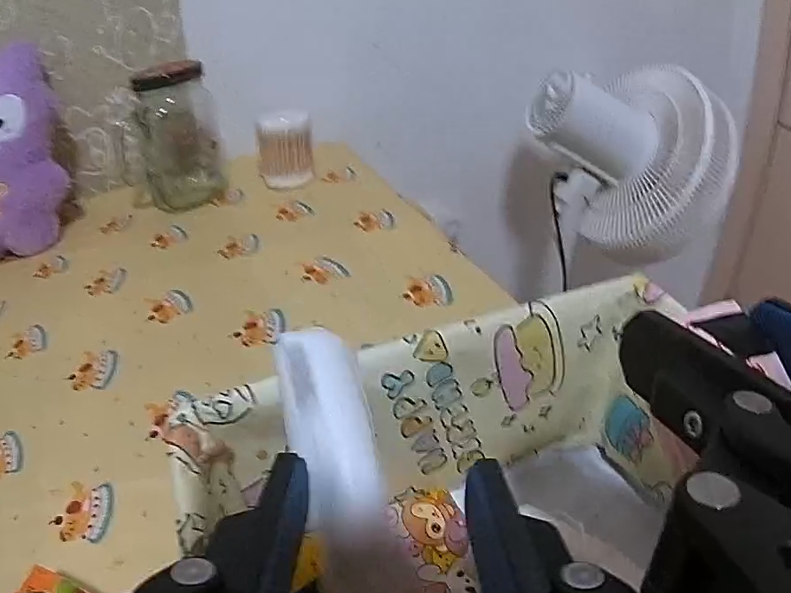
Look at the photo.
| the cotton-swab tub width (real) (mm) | 56 |
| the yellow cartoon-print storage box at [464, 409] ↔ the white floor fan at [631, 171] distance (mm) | 565 |
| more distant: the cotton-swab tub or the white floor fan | white floor fan |
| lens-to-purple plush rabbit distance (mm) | 414 |
